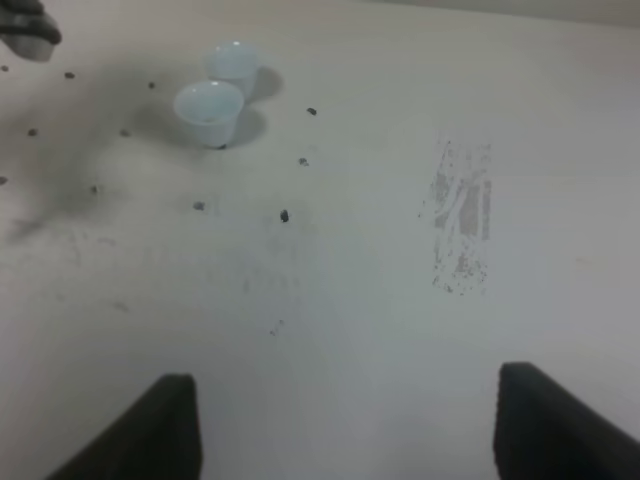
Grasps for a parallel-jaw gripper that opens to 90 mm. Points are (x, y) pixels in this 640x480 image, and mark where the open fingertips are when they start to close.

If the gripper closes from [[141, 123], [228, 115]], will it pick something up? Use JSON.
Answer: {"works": false, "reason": "finger_hits_object"}

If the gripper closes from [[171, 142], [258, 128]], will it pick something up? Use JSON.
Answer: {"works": true}

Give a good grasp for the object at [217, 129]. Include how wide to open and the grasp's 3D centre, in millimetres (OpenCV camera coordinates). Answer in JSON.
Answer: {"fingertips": [[168, 131], [257, 118]], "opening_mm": 88, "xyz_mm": [-106, -98, 499]}

